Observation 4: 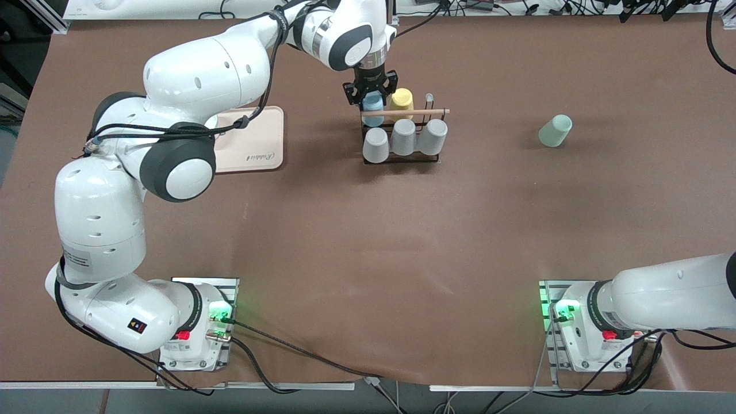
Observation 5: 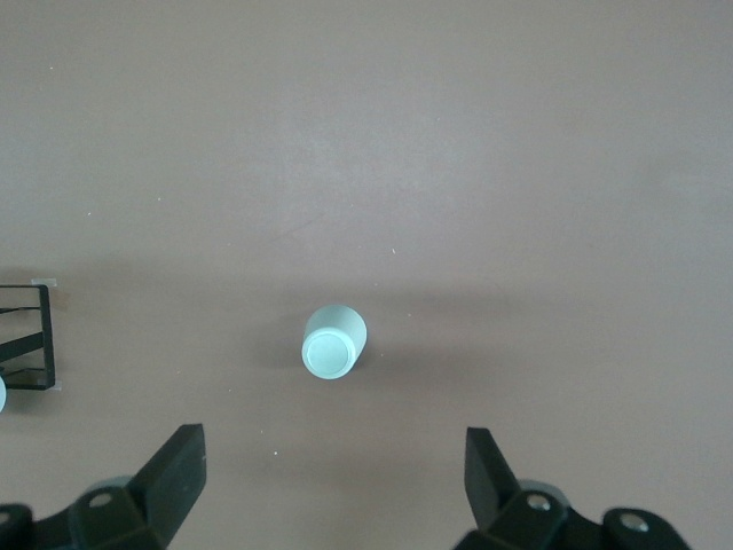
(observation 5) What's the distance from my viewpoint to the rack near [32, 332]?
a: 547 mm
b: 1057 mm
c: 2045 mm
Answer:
a
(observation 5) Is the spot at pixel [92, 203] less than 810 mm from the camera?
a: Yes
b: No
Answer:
a
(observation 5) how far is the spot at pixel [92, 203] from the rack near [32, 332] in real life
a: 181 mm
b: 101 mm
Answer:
a
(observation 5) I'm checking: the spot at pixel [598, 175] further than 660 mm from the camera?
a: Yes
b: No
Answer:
b
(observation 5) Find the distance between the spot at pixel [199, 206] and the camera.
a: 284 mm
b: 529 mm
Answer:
b
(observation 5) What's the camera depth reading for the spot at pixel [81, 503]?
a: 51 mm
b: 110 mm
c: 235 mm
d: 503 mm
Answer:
b
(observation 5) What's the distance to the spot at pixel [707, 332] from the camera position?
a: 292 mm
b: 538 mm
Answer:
b
